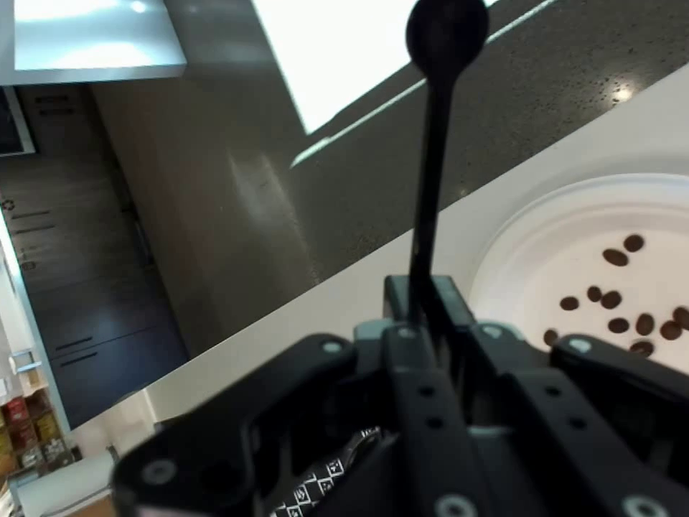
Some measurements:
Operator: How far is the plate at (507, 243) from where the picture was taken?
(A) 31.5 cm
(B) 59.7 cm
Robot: A
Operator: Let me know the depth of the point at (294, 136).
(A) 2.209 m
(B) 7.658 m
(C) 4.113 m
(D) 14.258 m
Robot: A
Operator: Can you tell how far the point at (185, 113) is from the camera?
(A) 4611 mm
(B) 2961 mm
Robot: B
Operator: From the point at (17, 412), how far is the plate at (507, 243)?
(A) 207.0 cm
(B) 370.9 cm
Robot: B
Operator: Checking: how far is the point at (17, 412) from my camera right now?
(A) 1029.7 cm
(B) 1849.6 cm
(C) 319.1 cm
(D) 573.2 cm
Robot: C
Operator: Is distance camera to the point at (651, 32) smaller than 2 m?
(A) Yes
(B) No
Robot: A
